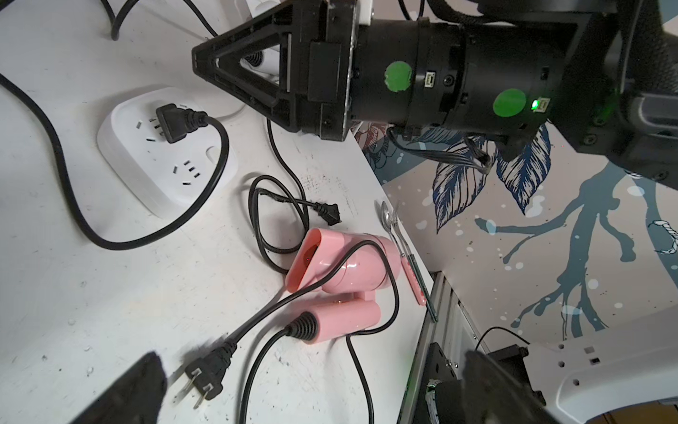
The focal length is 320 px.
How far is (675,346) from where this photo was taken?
12.35 inches

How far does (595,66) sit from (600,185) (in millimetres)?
511

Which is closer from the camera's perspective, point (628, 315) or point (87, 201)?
point (87, 201)

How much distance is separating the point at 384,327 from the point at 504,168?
38.2 centimetres

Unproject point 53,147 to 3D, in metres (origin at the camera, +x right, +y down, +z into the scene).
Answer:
(-0.200, -0.042, 0.204)

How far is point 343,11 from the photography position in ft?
0.47

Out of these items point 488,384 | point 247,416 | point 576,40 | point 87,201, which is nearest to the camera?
point 488,384

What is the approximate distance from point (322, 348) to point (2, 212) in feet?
0.94

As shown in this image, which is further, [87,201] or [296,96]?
[87,201]

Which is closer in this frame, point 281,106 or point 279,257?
point 281,106

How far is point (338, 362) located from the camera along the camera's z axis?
36.3 centimetres

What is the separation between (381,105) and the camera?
0.18m

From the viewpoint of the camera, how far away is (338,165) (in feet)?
1.81

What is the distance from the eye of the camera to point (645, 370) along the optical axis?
321 mm

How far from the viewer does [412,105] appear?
17.7 centimetres

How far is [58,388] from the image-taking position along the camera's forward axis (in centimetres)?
17.1

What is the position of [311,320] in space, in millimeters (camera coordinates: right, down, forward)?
(-29, 95, 314)

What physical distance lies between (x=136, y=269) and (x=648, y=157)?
1.009 ft

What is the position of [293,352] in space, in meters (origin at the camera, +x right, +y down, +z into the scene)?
(-0.045, 0.125, 0.317)

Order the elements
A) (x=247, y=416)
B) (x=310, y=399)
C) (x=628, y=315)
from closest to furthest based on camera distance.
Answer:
(x=247, y=416), (x=310, y=399), (x=628, y=315)

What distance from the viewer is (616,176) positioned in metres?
0.56

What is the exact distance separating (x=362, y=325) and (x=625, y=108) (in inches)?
11.66

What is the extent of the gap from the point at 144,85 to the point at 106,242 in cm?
15.5
